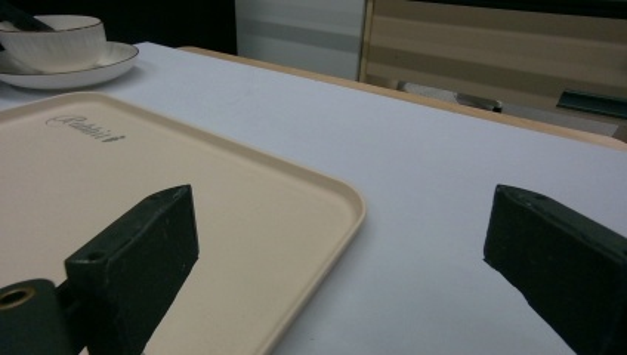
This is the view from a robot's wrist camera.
<question>Between pixel (64, 255) and pixel (513, 326), which is at greater depth?</question>
<answer>Pixel (64, 255)</answer>
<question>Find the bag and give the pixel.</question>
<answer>No bag in this image</answer>
<question>Where in the image do you see the tray, and how far from the camera (in centimeters)?</question>
<answer>(111, 184), 25 centimeters</answer>
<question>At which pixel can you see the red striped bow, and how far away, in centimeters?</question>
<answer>Not in the image</answer>
